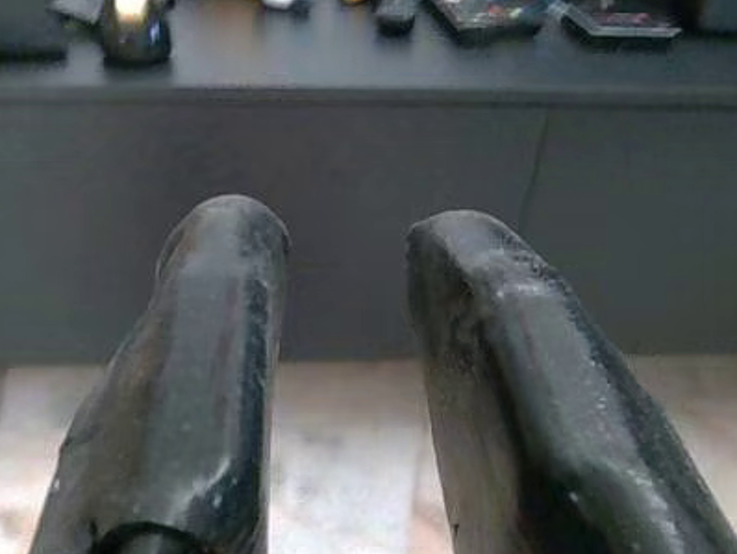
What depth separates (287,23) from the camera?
83.8cm

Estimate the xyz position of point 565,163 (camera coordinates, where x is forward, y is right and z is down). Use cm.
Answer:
(78.9, 20.1, -11.8)

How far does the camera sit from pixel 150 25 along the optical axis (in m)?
0.694

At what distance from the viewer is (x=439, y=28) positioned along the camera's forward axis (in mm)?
854

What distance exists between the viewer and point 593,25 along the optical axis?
848mm

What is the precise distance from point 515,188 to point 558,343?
749 millimetres

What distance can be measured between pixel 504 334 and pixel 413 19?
0.825 m

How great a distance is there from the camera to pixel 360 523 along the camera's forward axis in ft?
3.244

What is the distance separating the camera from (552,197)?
81.0 cm

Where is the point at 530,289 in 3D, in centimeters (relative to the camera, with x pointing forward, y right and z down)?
(7.2, 1.5, 0.1)

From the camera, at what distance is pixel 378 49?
79.0cm

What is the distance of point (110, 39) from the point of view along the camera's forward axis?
0.697 m

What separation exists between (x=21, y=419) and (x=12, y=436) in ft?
0.110

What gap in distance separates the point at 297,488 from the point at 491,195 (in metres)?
0.495

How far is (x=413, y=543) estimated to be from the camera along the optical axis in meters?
0.971

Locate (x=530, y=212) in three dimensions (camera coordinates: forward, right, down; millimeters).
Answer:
(817, 171, -71)
